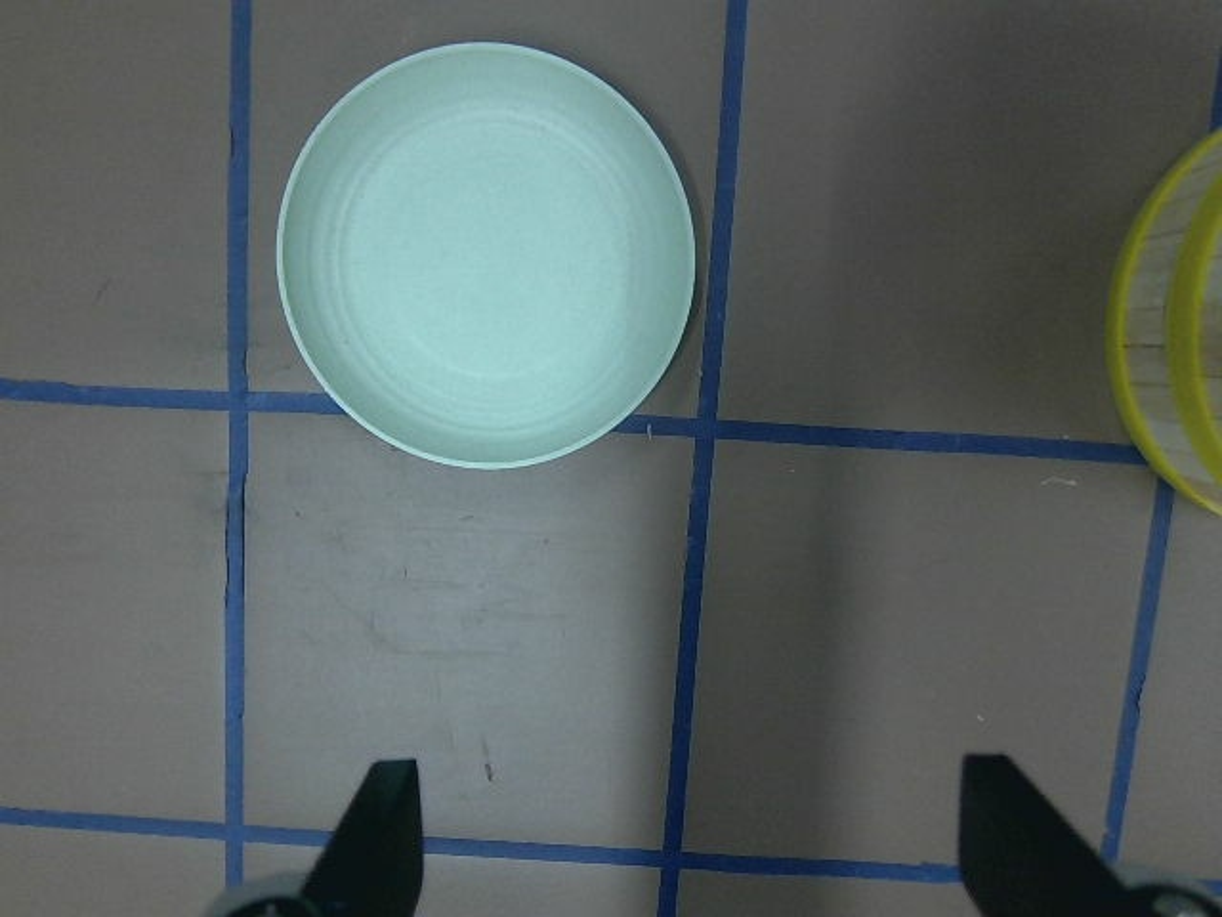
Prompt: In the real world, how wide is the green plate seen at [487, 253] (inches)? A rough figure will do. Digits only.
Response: 8

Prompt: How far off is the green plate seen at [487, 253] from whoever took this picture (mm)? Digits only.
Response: 443

